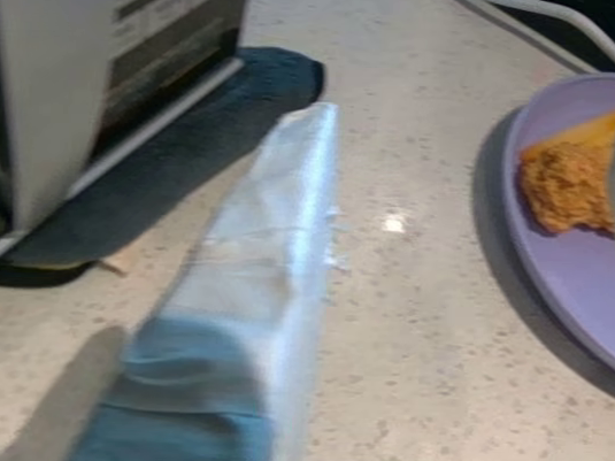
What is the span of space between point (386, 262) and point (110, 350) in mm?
115

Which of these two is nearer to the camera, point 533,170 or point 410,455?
point 410,455

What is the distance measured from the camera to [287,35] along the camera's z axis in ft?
1.278

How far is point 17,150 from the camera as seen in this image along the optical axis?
0.194 metres

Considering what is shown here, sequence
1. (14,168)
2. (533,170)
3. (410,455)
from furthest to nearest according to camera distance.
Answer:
(533,170)
(410,455)
(14,168)

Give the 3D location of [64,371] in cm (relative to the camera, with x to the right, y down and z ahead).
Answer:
(-8.4, 4.8, 27.5)

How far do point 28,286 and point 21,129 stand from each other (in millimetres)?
116

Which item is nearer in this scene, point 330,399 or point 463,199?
point 330,399

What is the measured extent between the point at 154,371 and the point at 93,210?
0.215m

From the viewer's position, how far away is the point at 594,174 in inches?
13.19

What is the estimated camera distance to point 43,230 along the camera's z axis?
28.4cm

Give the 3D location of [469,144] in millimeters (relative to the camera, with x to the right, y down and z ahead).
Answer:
(83, -45, 372)

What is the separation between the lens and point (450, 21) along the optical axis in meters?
0.426

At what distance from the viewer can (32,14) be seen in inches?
6.29

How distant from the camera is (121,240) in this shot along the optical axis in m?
0.293

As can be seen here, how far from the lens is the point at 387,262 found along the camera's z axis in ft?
1.056

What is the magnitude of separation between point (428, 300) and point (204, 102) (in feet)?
0.409

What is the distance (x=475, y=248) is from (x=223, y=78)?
0.135 meters

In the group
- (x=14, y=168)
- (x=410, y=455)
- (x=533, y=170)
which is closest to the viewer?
(x=14, y=168)

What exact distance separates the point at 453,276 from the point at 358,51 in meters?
0.141

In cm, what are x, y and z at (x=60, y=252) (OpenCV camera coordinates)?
(-8.9, 0.7, 28.3)

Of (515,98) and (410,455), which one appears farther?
(515,98)

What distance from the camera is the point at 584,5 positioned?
1.426 feet
